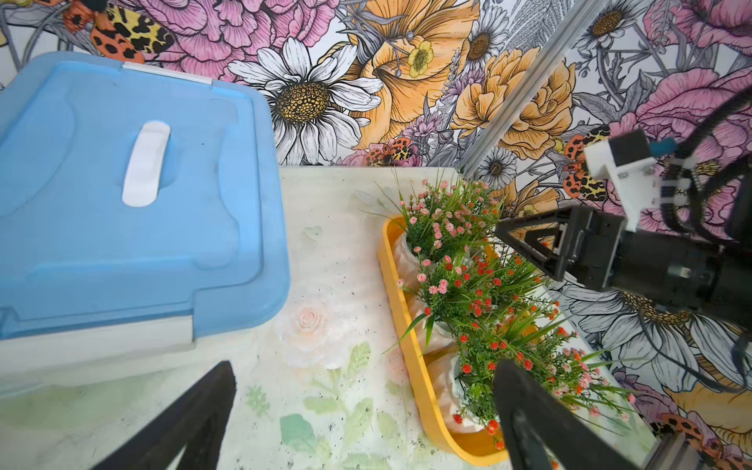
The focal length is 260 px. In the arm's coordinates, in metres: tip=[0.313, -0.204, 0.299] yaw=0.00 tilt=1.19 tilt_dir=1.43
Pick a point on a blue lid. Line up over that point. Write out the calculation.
Blue lid: pixel (100, 261)
Going straight down, the gripper lands at: (283, 436)
Gap right in the image ≈ -0.165 m
Gap up in the image ≈ 0.083 m
Image right, in the arm's axes = (cos(yaw), sin(yaw)) = (cos(0.00), sin(0.00)) = (1.000, 0.000)
Image up, in the arm's axes = (-sin(yaw), cos(yaw)) = (0.000, 1.000)
Move = gap right × image right + gap up × image up = -0.165 × (1.000, 0.000) + 0.083 × (0.000, 1.000) = (-0.165, 0.083) m
Target = tip + move = (0.313, -0.204) + (-0.165, 0.083) = (0.148, -0.121) m
Length of the move = √((-0.165)² + 0.083²) = 0.185 m
Already lined up (within 0.02 m)? 0.185 ≥ 0.02, so no
